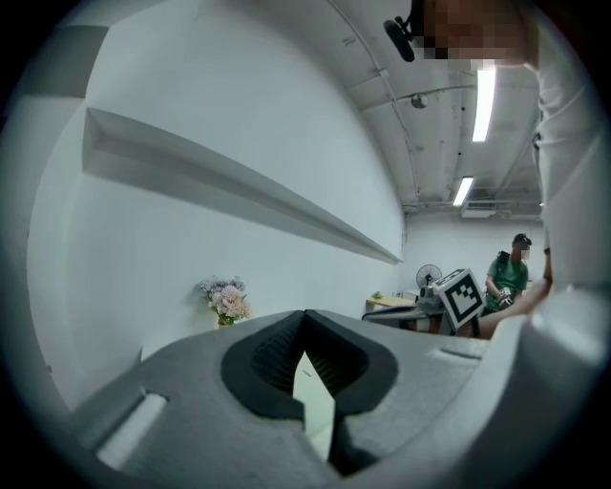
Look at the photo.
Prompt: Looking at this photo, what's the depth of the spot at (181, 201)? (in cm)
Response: 43.5

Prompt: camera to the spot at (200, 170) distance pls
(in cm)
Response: 47.2

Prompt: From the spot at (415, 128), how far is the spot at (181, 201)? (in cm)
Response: 307.7

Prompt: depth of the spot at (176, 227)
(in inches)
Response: 16.8

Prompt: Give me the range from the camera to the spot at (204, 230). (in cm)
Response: 50.6

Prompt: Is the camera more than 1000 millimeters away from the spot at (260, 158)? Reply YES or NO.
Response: NO

